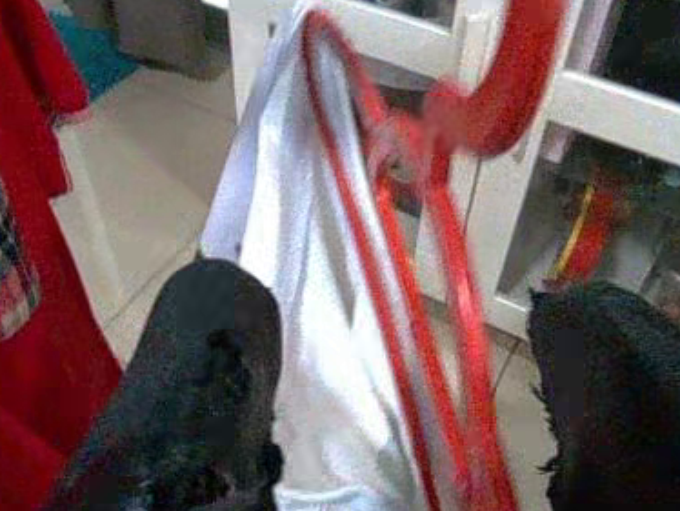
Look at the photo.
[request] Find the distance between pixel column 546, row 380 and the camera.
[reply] ~9.7 cm.
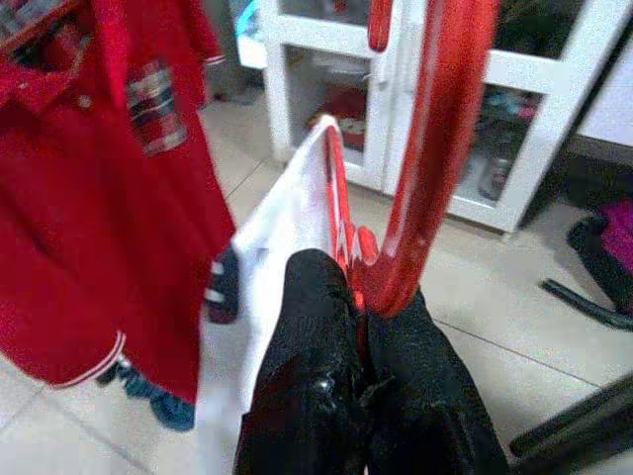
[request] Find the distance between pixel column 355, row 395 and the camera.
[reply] ~6.0 cm.
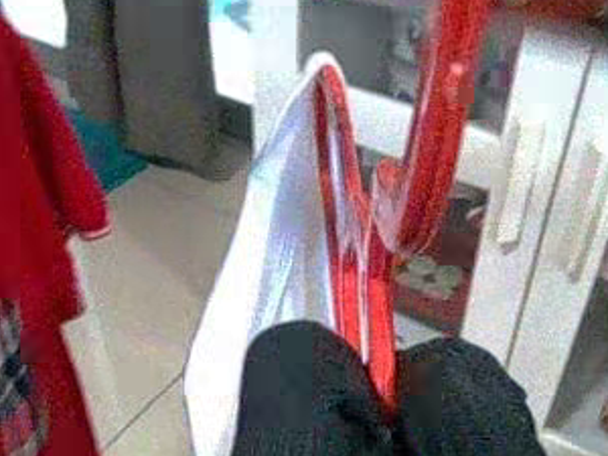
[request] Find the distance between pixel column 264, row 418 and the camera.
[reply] ~7.3 cm.
